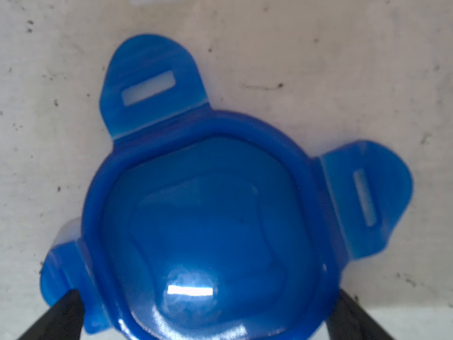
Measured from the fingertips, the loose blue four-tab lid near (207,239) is 2.5 cm away.
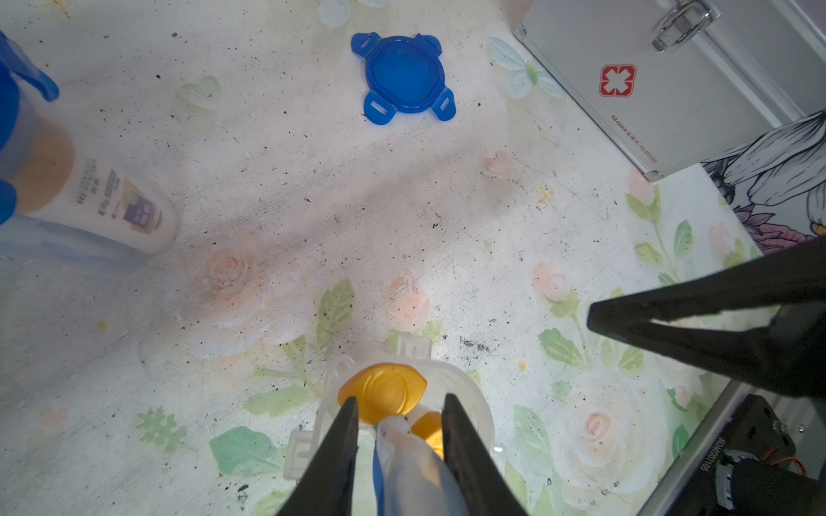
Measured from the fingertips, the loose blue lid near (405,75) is 31.4 cm away.
